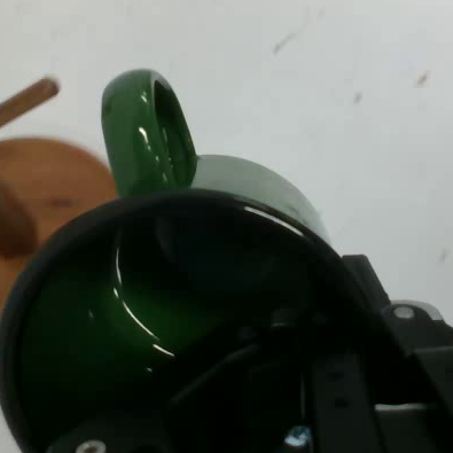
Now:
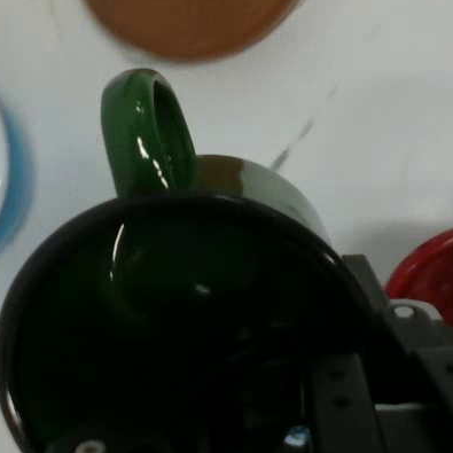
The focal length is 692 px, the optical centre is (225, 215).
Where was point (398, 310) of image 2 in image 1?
on the gripper
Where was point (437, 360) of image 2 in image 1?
on the gripper
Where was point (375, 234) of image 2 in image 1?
out of view
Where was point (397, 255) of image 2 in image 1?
out of view
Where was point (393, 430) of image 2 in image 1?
on the gripper
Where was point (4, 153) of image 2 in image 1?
out of view
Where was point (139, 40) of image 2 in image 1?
out of view
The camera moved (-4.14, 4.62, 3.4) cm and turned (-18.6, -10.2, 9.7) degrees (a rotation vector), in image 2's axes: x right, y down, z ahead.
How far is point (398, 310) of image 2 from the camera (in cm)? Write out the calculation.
Same point in image 1: it moves with the camera, so can't triangulate
Estimated depth ≈ 15.5 cm
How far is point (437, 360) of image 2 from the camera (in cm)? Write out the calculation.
Same point in image 1: it moves with the camera, so can't triangulate
Estimated depth ≈ 12.3 cm
